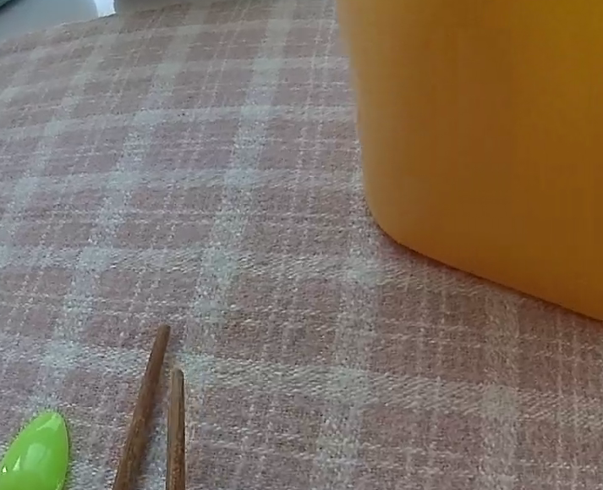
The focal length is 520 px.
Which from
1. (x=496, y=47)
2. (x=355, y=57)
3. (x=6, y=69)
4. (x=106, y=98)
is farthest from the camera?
(x=6, y=69)

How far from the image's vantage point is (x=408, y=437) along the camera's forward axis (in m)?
0.14

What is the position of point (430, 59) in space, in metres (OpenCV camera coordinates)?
(0.029, -0.041, 0.107)

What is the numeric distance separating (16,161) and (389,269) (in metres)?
0.18

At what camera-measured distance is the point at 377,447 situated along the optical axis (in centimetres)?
13.9

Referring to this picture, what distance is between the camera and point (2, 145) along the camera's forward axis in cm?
23.3

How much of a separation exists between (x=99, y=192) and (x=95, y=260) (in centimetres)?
3.5

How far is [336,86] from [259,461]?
163 mm

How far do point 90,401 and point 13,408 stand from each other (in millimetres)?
30

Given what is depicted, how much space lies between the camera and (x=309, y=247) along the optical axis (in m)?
0.18

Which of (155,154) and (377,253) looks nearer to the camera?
(377,253)

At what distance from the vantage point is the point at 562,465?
0.13m

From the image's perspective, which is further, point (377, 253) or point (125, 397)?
point (377, 253)

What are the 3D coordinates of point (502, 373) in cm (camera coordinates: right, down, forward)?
(6.4, 3.5, 15.0)

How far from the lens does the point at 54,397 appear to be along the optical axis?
15.2cm

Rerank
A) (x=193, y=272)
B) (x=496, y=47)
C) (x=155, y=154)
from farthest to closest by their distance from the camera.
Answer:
(x=155, y=154)
(x=193, y=272)
(x=496, y=47)

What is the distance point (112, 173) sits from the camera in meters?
0.21

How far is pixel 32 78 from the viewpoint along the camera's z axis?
0.27 meters

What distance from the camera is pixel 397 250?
0.579 ft

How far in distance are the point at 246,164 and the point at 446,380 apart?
109 mm

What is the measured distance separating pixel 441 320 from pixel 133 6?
0.27 m

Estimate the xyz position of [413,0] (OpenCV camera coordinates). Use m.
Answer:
(0.025, -0.050, 0.095)
